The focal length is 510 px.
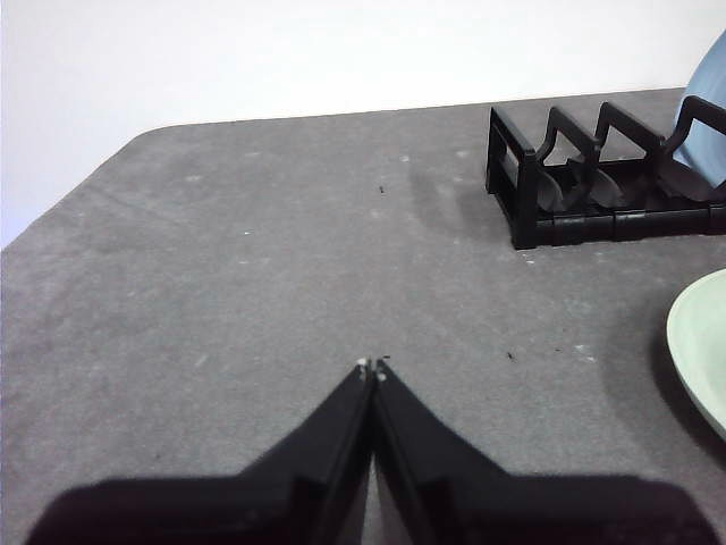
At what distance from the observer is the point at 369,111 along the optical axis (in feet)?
2.45

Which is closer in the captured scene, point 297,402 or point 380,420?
point 380,420

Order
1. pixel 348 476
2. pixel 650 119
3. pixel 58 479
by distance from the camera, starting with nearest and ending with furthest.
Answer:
1. pixel 348 476
2. pixel 58 479
3. pixel 650 119

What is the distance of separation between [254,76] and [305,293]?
1.544 feet

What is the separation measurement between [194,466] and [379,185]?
13.35 inches

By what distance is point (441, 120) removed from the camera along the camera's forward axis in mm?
686

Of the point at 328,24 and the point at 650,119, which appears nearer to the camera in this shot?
the point at 650,119

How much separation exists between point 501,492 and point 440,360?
0.25 m

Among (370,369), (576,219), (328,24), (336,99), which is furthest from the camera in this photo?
(336,99)

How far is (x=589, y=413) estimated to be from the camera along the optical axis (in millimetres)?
262

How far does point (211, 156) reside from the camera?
0.63 m

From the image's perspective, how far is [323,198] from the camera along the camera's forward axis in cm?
50.6

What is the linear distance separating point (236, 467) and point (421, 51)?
62.1 cm

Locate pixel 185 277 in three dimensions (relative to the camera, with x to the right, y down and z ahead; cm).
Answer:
(-14.3, 0.3, 39.7)

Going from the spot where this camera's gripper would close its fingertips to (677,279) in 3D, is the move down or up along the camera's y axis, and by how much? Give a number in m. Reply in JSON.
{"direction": "up", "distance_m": 0.022}

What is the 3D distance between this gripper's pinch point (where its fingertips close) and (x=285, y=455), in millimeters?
50

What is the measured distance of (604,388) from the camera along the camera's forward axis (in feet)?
0.90

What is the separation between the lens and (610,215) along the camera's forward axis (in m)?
0.39

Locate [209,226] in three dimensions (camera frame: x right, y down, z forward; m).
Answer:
(-0.148, -0.043, 0.470)

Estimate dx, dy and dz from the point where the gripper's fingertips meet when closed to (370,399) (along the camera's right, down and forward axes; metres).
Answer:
(0.000, 0.000, -0.023)

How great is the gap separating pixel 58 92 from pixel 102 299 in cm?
49.7

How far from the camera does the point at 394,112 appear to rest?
733 mm

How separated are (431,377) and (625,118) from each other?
287 millimetres

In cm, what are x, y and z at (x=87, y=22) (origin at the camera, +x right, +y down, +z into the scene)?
(-37.3, -33.0, 67.9)

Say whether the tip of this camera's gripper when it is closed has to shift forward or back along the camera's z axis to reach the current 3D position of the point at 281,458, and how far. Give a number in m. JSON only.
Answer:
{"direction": "back", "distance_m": 0.049}

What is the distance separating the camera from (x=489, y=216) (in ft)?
1.47

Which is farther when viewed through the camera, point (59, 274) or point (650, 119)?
point (650, 119)
